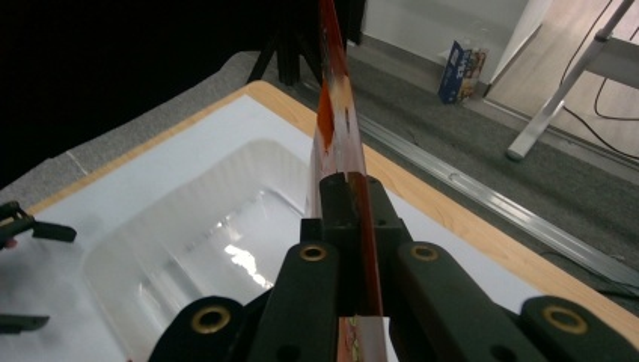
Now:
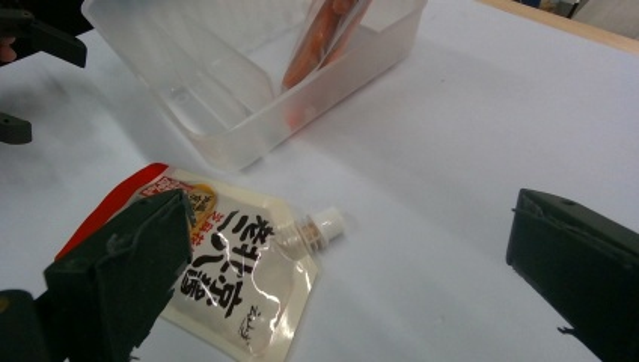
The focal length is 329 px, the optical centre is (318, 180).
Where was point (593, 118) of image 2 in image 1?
hidden
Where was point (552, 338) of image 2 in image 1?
out of view
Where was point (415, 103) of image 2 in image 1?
hidden
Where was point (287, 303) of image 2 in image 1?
out of view
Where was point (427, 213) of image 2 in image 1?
out of view
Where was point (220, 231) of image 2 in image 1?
out of view
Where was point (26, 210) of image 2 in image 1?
out of view
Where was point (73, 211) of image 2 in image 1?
out of view
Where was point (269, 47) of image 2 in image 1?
[222, 231]
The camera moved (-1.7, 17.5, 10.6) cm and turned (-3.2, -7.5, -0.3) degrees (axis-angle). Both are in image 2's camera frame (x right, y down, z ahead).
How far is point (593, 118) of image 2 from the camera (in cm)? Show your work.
Match in image 1: hidden, so can't triangulate
Depth ≈ 24.2 cm
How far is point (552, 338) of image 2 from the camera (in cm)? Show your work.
Match in image 1: out of view, so can't triangulate
Depth ≈ 16.3 cm
